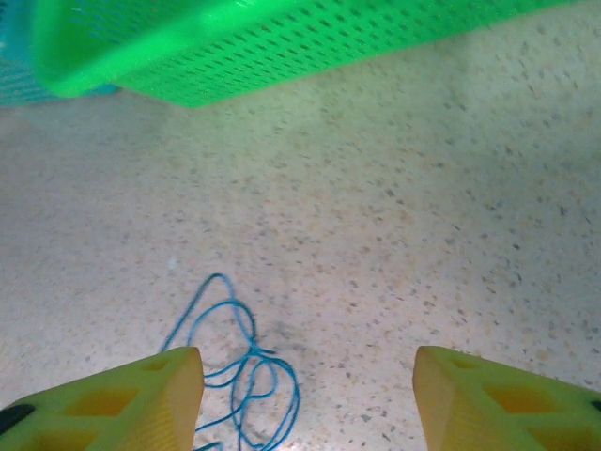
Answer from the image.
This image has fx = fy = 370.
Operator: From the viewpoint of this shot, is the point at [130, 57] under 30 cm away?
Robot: yes
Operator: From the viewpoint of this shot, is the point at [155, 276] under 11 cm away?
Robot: no
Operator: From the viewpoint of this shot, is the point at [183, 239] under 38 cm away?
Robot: yes
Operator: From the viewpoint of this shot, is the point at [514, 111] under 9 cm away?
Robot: no
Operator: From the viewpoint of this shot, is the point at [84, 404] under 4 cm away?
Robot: no
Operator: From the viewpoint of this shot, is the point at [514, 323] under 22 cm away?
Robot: yes
